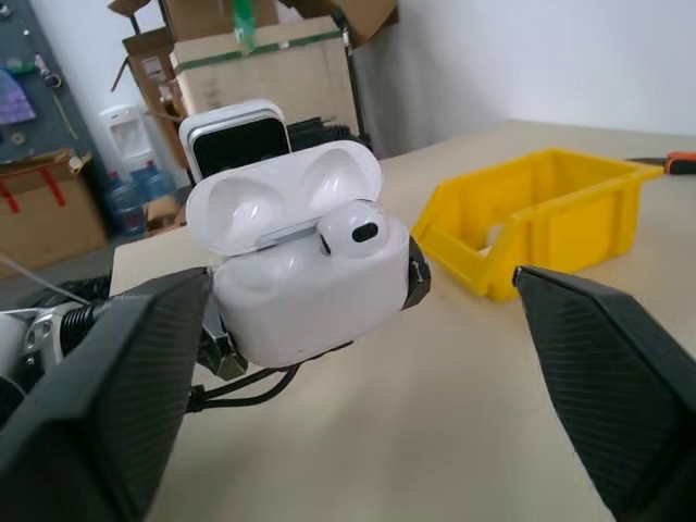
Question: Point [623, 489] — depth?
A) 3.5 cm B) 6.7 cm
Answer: B

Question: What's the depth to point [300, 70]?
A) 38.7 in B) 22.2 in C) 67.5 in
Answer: A

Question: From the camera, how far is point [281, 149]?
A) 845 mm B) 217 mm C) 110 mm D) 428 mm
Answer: B

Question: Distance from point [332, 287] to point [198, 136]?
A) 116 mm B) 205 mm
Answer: A

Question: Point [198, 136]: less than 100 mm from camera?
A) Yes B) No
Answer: B

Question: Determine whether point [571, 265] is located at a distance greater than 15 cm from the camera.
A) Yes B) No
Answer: A

